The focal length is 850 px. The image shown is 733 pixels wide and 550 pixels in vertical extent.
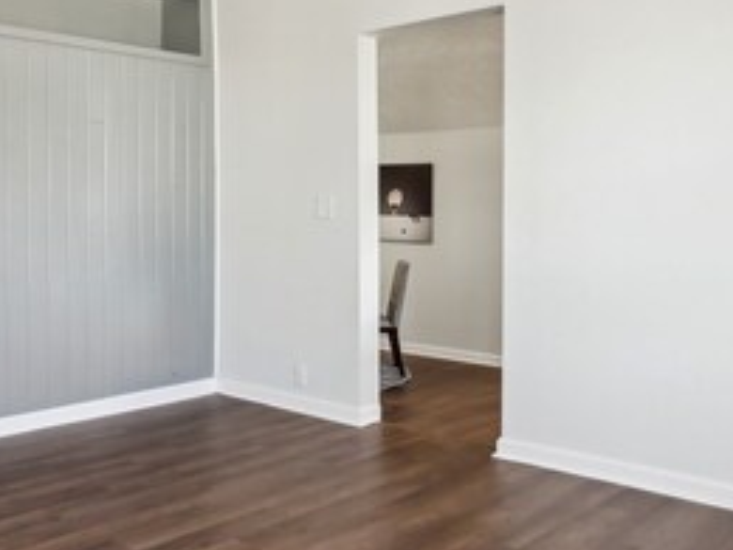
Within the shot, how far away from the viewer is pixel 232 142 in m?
5.55

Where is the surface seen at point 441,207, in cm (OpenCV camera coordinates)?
(62, -61, 742)

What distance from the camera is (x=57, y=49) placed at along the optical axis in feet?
15.2

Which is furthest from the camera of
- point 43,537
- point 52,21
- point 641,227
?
point 52,21

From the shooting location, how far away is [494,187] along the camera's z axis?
705 cm

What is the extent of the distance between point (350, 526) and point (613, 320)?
1.51 meters

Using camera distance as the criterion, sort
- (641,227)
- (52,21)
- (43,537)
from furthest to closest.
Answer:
(52,21) > (641,227) > (43,537)

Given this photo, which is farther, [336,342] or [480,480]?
[336,342]

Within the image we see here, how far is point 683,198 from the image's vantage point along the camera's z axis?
3733mm

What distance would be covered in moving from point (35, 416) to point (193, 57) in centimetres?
245

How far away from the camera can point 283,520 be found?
3.46 meters

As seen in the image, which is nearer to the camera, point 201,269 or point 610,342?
point 610,342

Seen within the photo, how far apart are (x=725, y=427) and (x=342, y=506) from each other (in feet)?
5.29

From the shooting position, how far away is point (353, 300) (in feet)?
16.3

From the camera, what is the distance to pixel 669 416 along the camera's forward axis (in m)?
3.86

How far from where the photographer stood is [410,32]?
5971 millimetres

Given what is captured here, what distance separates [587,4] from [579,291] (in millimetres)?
1326

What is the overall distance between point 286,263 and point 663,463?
244cm

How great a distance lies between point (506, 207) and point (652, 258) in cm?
74

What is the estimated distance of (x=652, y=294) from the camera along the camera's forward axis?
385 centimetres

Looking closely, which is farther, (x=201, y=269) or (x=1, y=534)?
(x=201, y=269)

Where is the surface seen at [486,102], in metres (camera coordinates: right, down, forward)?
(0.94, -1.40, 6.82)

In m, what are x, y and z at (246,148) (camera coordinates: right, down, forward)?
(-0.80, -0.85, 5.47)
